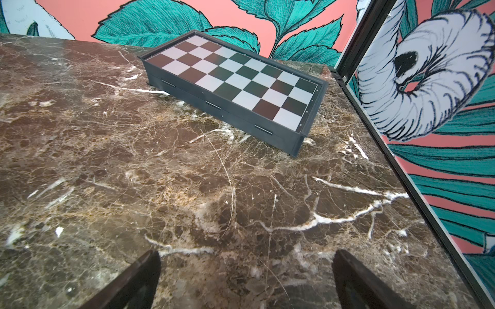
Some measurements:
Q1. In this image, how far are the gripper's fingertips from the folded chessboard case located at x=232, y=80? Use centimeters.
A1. 21.0

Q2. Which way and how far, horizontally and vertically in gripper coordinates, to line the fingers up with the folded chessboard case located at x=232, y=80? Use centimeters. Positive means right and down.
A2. -1.9, -7.2

